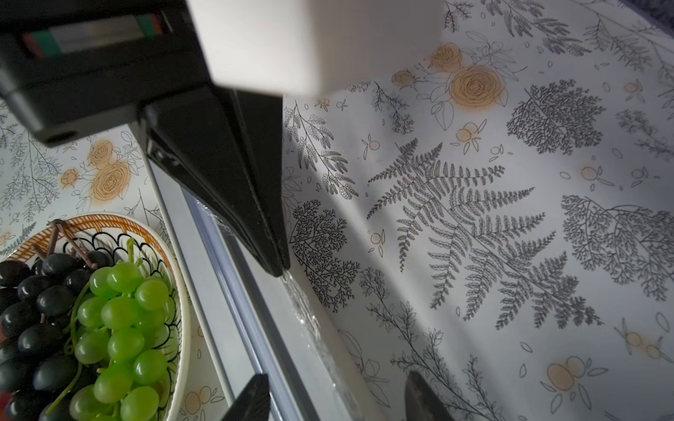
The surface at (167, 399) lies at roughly 166 millimeters from the camera.
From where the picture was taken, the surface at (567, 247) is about 179 millimeters away.
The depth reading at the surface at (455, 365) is 167 millimeters.
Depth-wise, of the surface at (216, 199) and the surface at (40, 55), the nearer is the surface at (40, 55).
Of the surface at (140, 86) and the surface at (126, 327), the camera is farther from the surface at (126, 327).
